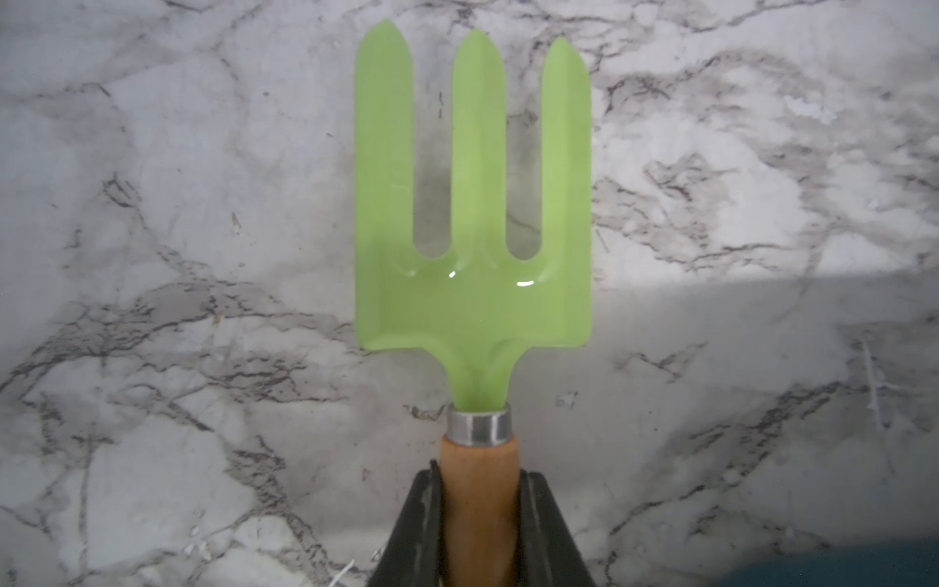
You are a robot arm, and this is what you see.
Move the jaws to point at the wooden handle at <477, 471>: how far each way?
Shift 0.1 cm right and 2.0 cm up.
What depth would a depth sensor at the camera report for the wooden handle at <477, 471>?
7.7 cm from the camera.
